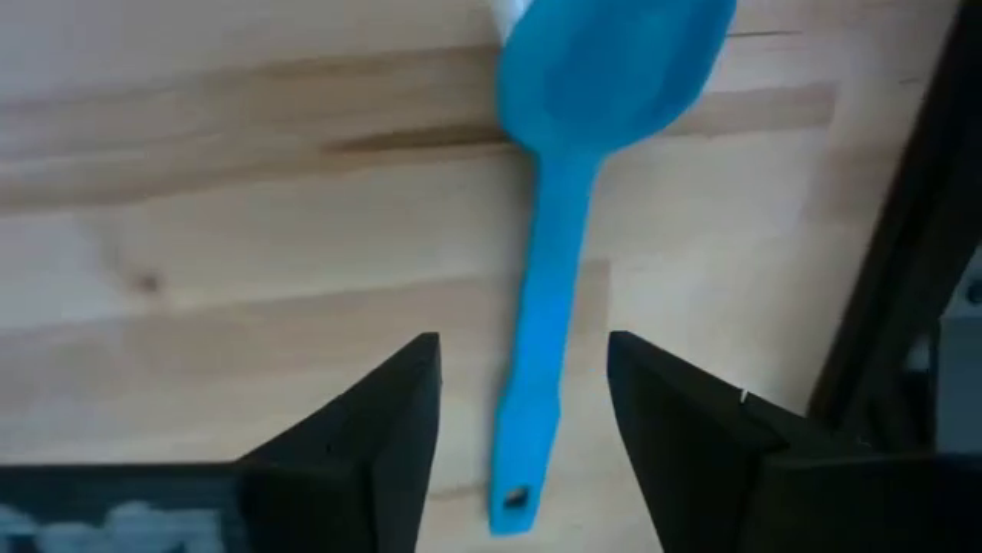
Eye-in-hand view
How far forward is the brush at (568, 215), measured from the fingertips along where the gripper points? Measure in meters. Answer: 0.028 m
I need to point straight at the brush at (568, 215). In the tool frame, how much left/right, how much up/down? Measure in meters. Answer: right: 0.010 m and up: 0.024 m
